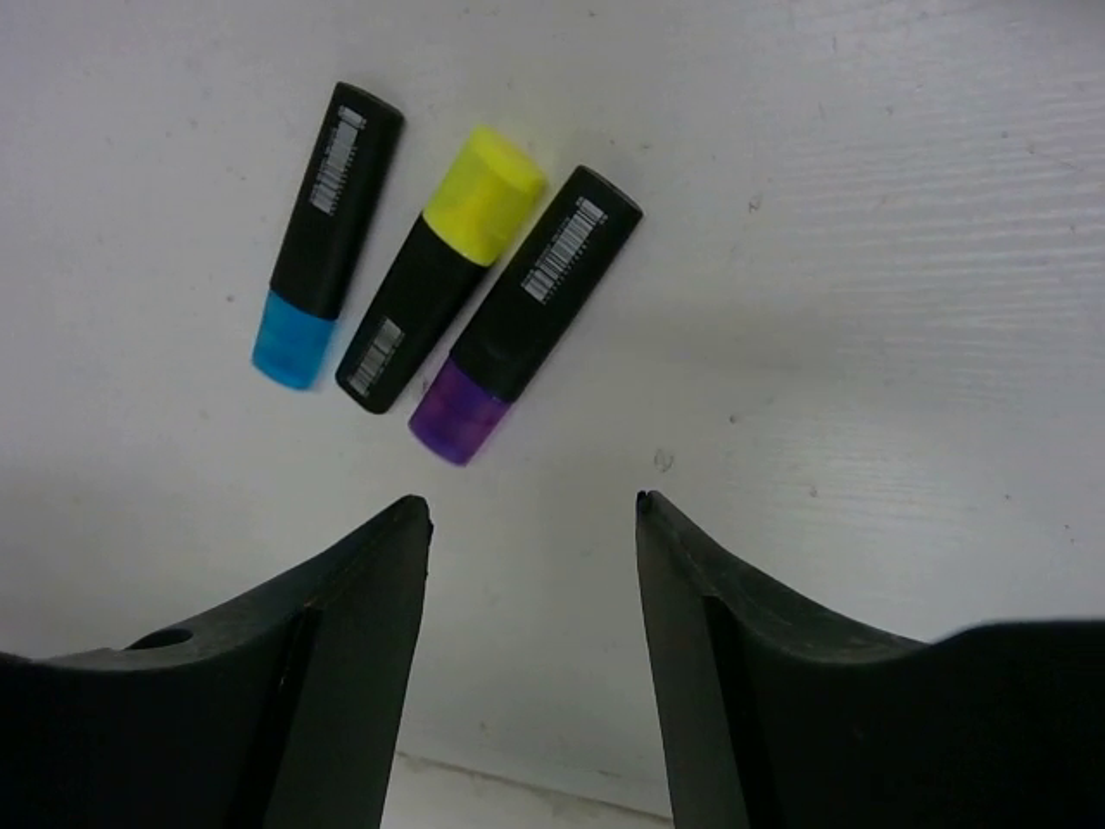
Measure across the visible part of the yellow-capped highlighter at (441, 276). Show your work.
True span ≈ 2.6 cm
Edge pixels: (401, 251), (471, 295)
Apparent span = √((471 - 401)² + (295 - 251)²) = 83 px
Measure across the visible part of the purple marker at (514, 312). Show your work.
True span ≈ 2.5 cm
Edge pixels: (489, 295), (556, 341)
Apparent span = √((556 - 489)² + (341 - 295)²) = 81 px
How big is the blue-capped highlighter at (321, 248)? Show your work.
True span ≈ 10.4 cm
Edge pixels: (277, 381), (372, 96)
Apparent span = √((372 - 277)² + (381 - 96)²) = 300 px
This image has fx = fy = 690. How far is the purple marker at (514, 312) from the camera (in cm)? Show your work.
Depth = focal length · true span / apparent span = 690 · 2.5 / 81 = 21.3 cm
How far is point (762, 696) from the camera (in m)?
0.056
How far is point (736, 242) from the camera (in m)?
0.192
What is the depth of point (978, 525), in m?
0.196
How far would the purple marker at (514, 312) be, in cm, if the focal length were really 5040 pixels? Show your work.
Depth = focal length · true span / apparent span = 5040 · 2.5 / 81 = 155.6 cm
